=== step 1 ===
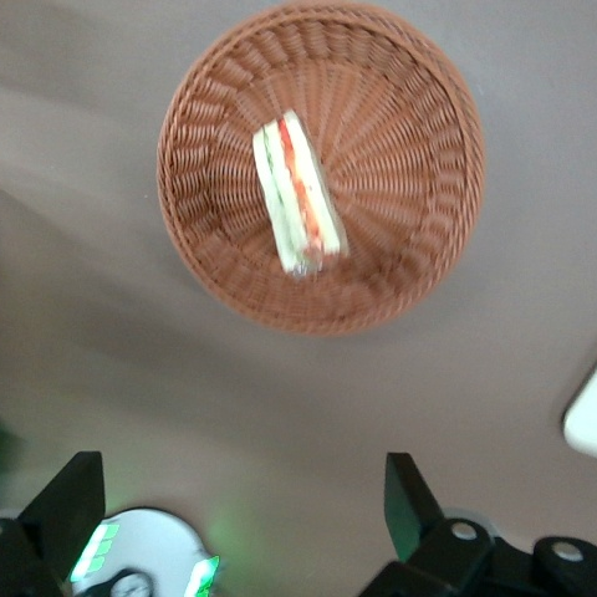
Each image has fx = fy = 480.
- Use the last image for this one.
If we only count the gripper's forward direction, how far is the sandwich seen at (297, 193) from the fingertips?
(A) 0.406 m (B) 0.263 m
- (B) 0.263 m
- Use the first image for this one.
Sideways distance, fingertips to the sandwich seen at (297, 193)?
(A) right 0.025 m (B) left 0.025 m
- (A) right 0.025 m
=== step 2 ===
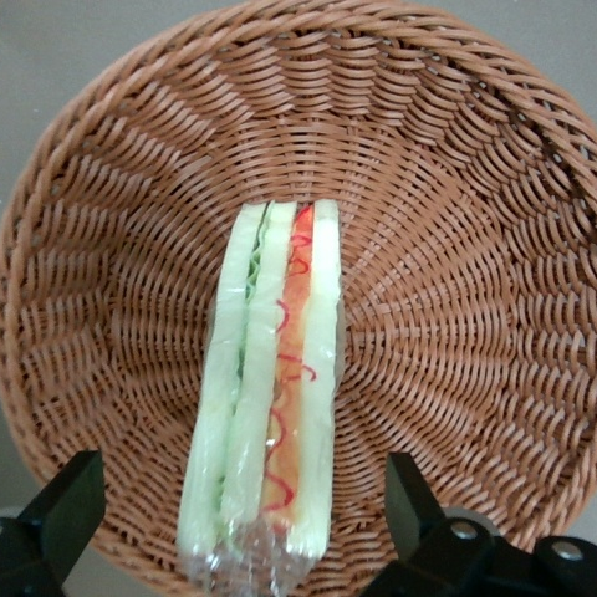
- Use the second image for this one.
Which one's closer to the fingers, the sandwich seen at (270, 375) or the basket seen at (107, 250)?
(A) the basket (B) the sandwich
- (B) the sandwich
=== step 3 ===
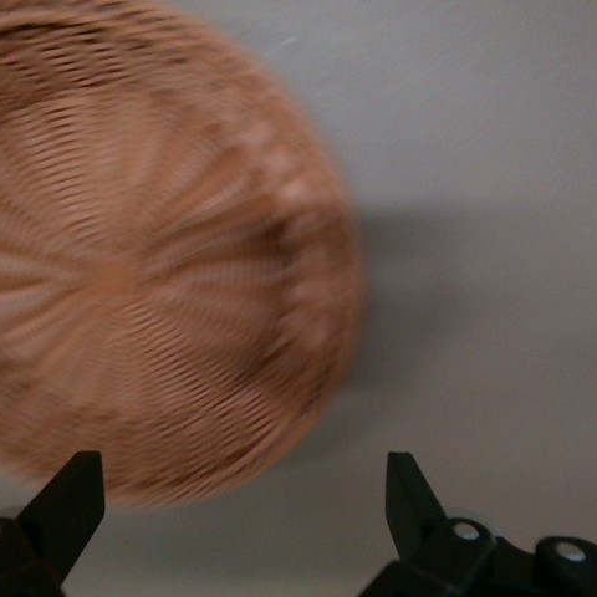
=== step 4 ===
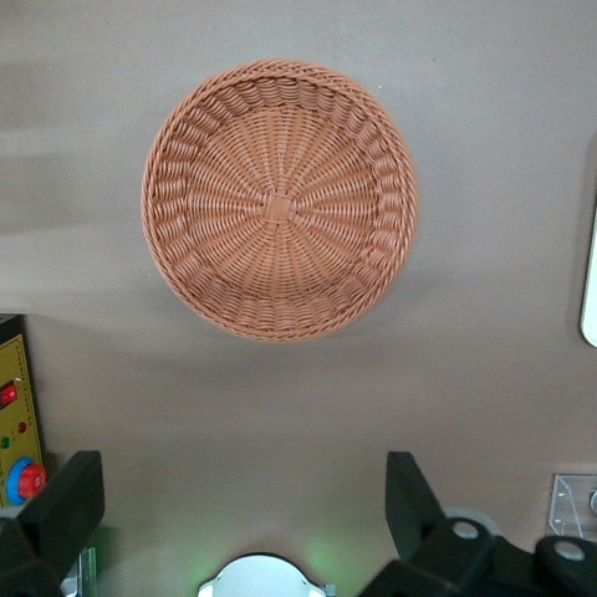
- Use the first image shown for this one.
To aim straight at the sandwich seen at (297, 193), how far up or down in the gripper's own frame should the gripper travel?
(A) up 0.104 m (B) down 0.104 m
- (A) up 0.104 m
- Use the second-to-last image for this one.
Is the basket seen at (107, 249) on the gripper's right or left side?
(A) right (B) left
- (B) left
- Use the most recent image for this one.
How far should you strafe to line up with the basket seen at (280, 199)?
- Right 0.010 m
